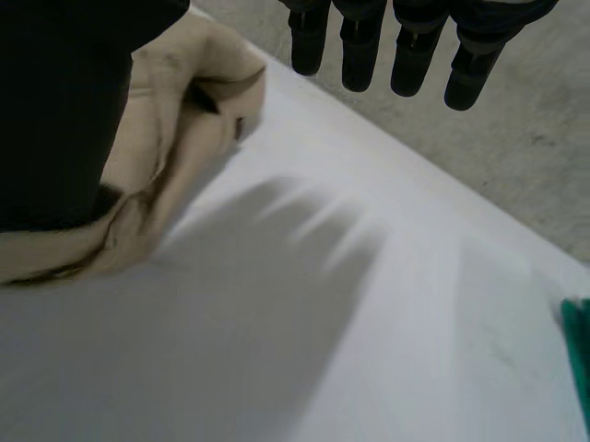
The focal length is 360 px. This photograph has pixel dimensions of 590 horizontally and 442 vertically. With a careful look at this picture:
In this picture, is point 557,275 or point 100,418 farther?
point 557,275

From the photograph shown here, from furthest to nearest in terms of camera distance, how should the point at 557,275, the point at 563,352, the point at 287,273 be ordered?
the point at 557,275 > the point at 563,352 > the point at 287,273

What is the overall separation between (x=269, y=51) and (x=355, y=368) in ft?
1.93

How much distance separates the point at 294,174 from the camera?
27.5 cm

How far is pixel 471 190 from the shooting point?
0.56 meters

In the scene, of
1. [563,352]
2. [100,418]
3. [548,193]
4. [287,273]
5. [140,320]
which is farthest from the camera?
[548,193]

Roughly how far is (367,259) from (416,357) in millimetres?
67

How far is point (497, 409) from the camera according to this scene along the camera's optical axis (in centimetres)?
17.7

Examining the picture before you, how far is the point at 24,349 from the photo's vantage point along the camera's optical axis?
4.09 inches

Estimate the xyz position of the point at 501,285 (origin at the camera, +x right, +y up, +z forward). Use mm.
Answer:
(170, -55, 293)

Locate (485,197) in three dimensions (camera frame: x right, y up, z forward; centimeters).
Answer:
(29.5, 3.1, 55.1)

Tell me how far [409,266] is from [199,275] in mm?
149

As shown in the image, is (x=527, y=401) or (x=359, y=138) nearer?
(x=527, y=401)

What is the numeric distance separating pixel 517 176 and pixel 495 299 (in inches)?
13.17

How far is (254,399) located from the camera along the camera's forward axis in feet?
0.41

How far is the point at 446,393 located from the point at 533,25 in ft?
1.65

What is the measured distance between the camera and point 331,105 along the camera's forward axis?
1.786 ft

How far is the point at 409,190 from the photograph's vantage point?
0.38 metres

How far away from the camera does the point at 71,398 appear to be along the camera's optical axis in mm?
101

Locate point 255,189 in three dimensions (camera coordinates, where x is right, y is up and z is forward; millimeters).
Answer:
(-23, 18, 231)

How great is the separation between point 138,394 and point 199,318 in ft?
0.12

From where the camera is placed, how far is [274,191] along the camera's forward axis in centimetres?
24.1

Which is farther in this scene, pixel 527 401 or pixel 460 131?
pixel 460 131
